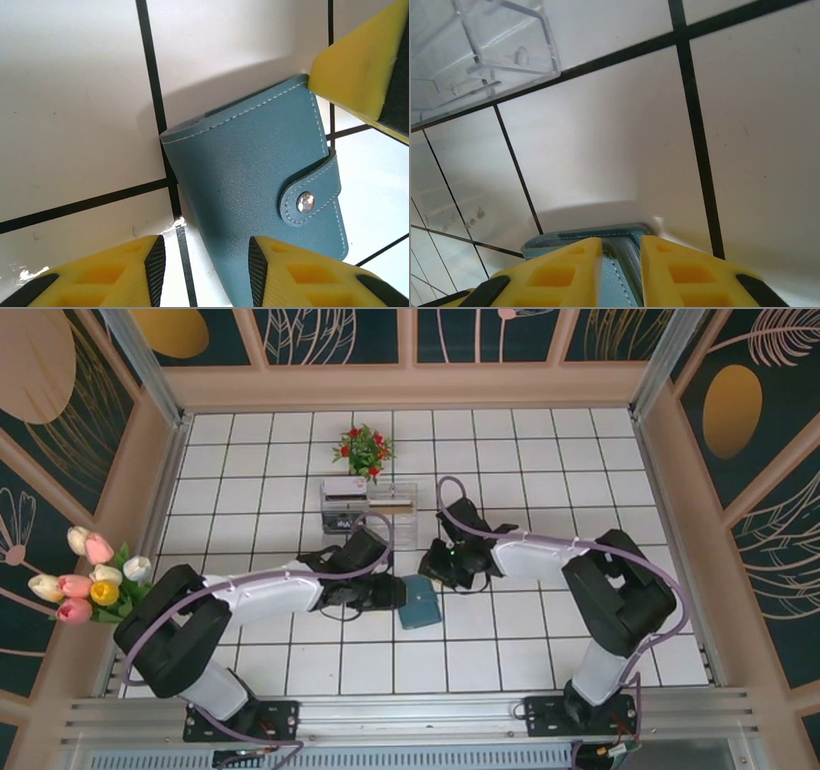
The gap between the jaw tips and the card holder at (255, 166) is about 0.04 m.
